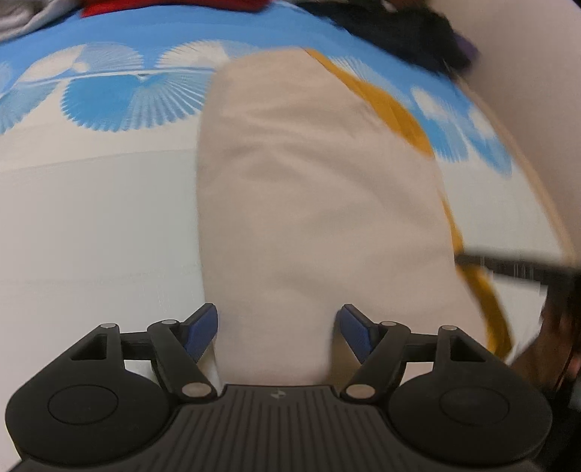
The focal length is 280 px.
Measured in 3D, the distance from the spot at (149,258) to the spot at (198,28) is 22.7 in.
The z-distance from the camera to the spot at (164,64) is 14.6 in.
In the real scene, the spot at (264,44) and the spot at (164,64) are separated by 9.8 in, point to point.
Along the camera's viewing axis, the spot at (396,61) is 30.1 in out.
